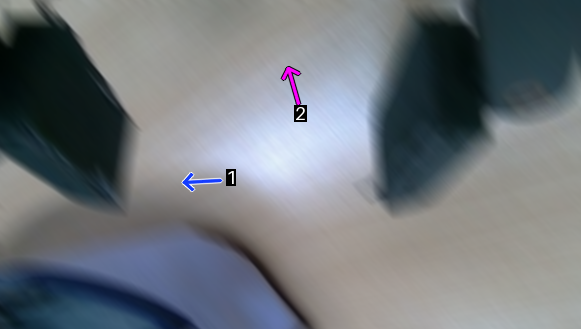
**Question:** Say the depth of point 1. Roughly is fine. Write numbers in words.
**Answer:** six inches

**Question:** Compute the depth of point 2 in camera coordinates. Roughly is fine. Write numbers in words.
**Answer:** five inches

